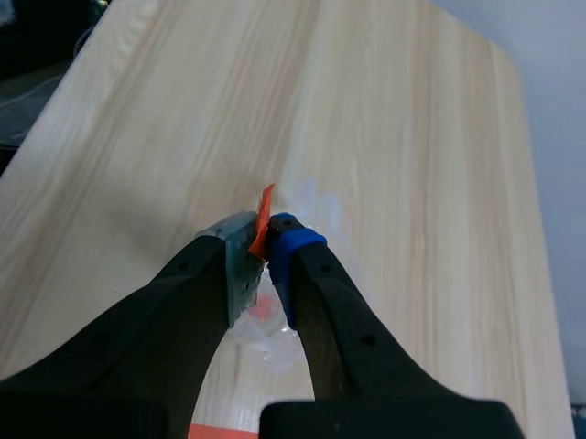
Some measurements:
Tell me how far into the scene the spot at (398,362) sits, measured from the camera. In mm, please. Number only.
61
Tell me how far into the scene the spot at (354,48) sits, measured from the camera. In mm, please. Number only.
463
Tell me how far into the scene the spot at (294,230) sits, measured from the camera. In mm, please. Number only.
109
Tell me how far into the scene the spot at (222,67) sits, measured from the camera. In mm, please. Number only.
365
Tell me how far into the scene the spot at (283,168) sits, measured from the camera. In mm, please. Number only.
353
Tell me how far into the scene the spot at (199,269) sits, measured from the camera. In mm, please. Number only.
86
